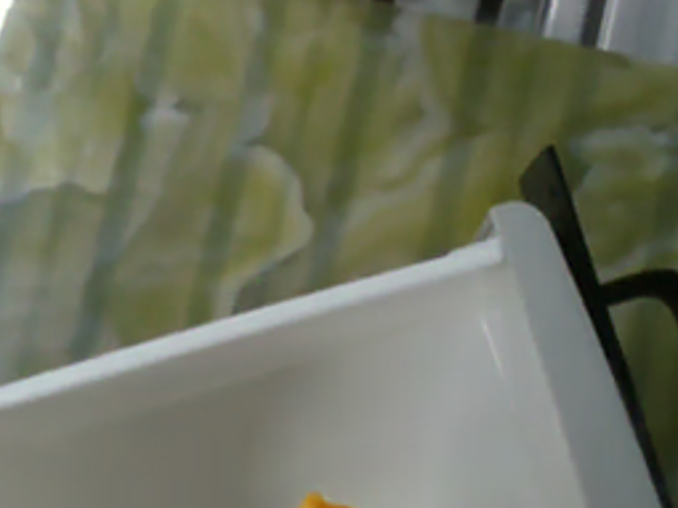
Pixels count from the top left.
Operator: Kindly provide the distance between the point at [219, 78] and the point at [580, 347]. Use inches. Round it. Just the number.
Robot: 9
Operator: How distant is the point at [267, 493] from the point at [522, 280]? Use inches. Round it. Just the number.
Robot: 4
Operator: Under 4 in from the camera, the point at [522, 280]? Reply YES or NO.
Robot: NO.
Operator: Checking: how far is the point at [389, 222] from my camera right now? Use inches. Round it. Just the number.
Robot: 17
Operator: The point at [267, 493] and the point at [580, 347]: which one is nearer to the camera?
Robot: point at [580, 347]
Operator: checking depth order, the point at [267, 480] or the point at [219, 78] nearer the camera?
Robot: point at [267, 480]
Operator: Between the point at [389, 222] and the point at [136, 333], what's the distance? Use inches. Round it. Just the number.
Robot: 4
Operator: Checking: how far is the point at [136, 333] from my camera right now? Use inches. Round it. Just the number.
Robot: 17
